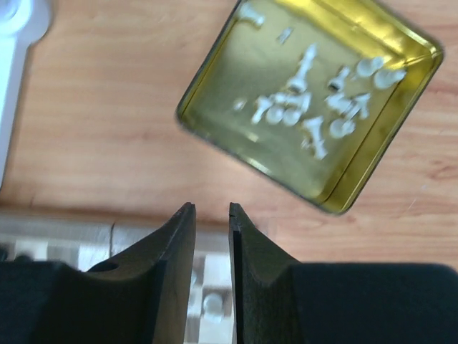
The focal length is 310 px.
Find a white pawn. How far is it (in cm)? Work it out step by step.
Location: (388, 78)
Endpoints: (373, 79), (402, 79)
Size in the image = 402 − 373 = 29 px
True size ≈ 2.6 cm
Distance from the camera = focal length × true size ÷ size in the image = 310 × 2.6 ÷ 29 = 27.8 cm
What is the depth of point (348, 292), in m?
0.031
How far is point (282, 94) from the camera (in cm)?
29.7
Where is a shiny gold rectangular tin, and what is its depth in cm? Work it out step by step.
Location: (356, 30)
Endpoints: (222, 31), (395, 132)
Size in the image = √((395 − 222)² + (132 − 31)²) = 200 px
True size ≈ 18.4 cm
Distance from the camera = focal length × true size ÷ size in the image = 310 × 18.4 ÷ 200 = 28.5 cm
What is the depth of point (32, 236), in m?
0.284
